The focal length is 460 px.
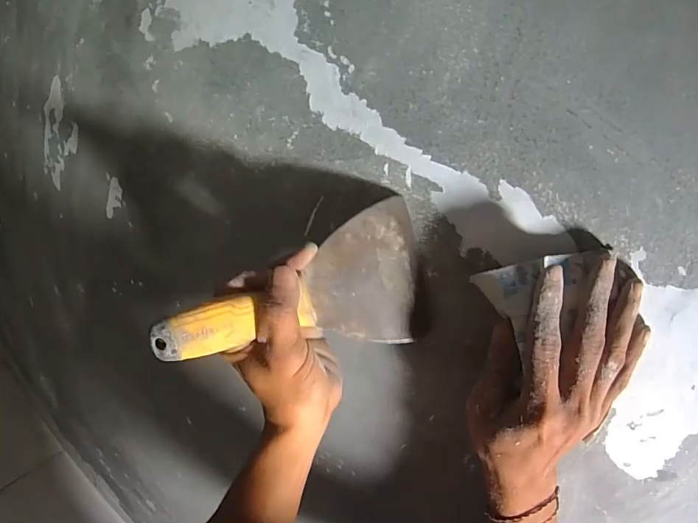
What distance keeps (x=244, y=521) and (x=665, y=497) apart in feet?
1.041

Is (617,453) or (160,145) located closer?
(617,453)

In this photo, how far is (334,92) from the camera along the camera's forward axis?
0.286 metres

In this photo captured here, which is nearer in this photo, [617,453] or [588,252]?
[588,252]

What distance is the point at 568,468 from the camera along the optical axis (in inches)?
11.28

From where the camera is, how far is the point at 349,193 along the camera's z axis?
30.8 centimetres

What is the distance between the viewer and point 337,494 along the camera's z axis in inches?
17.54

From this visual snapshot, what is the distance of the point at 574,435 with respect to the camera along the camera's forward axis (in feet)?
0.740

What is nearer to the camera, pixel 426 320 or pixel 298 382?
pixel 298 382

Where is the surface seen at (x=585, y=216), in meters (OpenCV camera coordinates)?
(0.134, -0.025, 0.232)

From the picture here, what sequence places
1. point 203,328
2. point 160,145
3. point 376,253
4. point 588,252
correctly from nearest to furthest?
point 588,252 → point 203,328 → point 376,253 → point 160,145

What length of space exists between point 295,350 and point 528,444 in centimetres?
15.0

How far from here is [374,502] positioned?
16.35 inches

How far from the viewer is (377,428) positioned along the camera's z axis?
37.7 centimetres

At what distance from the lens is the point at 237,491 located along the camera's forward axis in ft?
0.949

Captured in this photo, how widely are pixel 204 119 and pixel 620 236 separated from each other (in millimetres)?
317

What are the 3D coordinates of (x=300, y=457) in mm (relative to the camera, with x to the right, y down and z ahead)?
(-31, 133, 286)

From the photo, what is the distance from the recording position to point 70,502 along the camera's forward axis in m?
1.011

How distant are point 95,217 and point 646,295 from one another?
578mm

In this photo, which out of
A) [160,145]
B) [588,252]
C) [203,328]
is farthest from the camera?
[160,145]

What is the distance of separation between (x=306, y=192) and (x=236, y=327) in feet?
0.373

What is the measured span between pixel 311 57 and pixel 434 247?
5.90 inches

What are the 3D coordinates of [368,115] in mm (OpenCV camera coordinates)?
(14, -93, 280)
